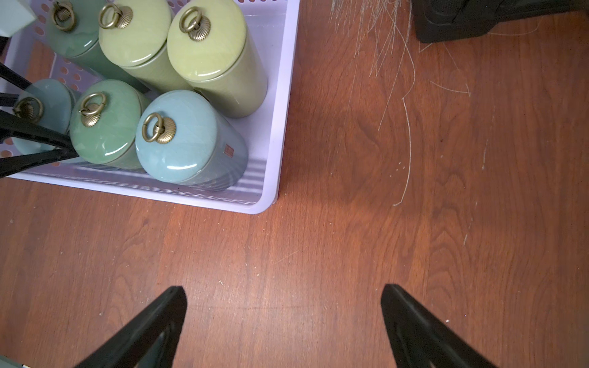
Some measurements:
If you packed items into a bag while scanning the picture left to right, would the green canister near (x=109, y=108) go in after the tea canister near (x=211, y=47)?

No

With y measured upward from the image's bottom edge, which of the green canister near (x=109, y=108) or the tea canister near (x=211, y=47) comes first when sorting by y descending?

The tea canister

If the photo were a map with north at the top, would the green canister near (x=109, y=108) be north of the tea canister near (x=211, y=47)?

No

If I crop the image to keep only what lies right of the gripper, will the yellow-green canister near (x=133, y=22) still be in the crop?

No

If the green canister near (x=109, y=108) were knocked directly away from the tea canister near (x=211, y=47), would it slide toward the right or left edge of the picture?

Left

